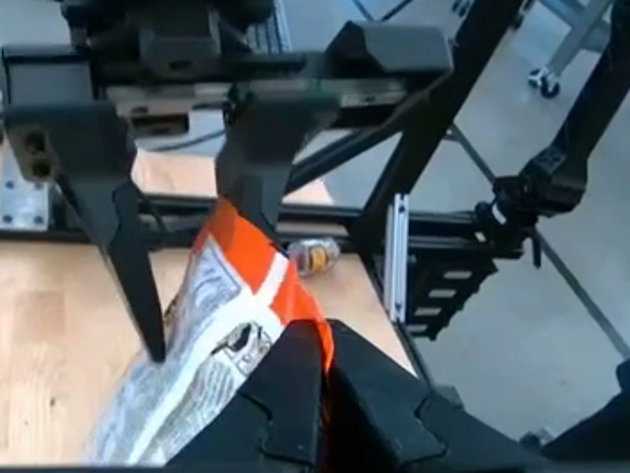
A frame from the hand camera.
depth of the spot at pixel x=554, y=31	4.92 m
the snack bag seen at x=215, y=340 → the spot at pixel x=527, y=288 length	2.44 m
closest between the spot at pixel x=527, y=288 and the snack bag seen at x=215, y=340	the snack bag seen at x=215, y=340
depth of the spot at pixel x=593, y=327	2.37 m
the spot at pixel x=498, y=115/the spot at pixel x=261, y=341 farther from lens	the spot at pixel x=498, y=115
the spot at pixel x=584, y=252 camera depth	2.78 m
